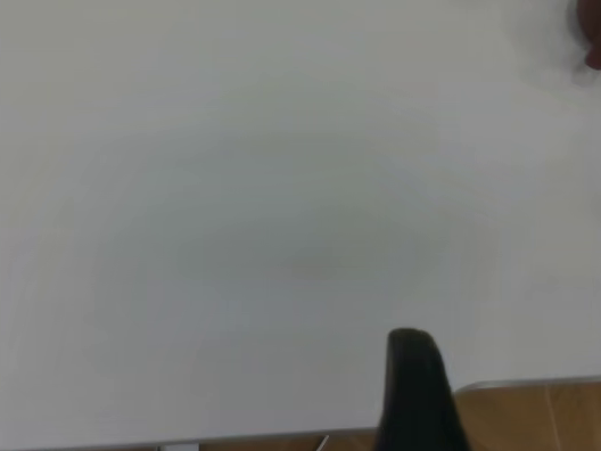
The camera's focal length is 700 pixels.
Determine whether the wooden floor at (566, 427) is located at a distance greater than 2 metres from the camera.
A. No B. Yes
A.
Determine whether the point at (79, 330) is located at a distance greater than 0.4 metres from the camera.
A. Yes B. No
A.
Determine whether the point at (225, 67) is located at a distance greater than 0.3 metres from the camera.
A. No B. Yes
B.
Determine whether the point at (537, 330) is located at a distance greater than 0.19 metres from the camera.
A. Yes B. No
A.
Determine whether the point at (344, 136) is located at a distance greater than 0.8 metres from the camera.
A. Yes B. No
B.
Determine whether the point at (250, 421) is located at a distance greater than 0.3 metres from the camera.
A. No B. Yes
B.
